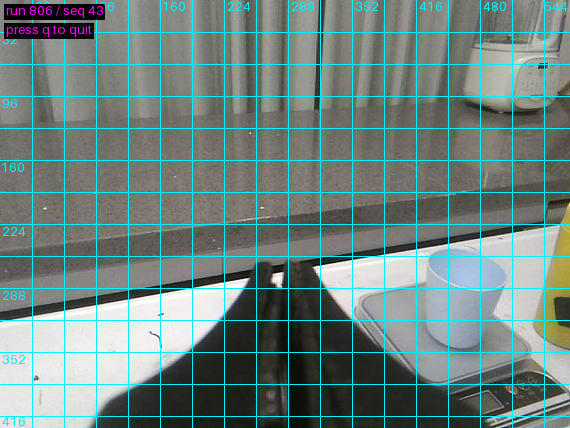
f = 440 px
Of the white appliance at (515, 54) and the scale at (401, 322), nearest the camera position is the scale.
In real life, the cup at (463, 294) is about 10 cm long.
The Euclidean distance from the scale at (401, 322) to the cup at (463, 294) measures 10 cm.
